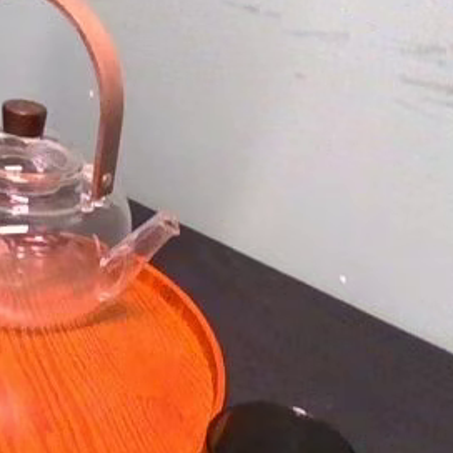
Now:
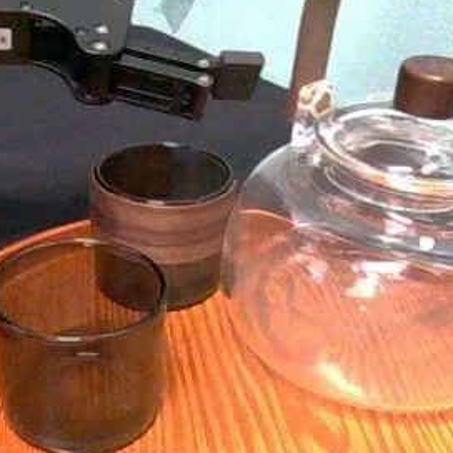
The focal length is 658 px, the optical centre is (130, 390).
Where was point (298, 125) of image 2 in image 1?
out of view
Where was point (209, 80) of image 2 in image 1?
out of view
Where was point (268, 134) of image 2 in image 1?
out of view
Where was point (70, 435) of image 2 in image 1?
out of view
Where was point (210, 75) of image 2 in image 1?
out of view
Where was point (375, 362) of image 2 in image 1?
[12, 294]
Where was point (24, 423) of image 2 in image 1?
out of view
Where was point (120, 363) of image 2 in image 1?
out of view
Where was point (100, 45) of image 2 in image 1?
out of view
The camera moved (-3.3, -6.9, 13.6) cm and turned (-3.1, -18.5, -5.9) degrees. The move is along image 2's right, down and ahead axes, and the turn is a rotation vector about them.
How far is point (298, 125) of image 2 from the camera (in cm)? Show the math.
In image 1: out of view, so can't triangulate
Estimated depth: about 28.3 cm
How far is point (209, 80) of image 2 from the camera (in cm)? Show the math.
In image 1: out of view, so can't triangulate
Estimated depth: about 26.6 cm
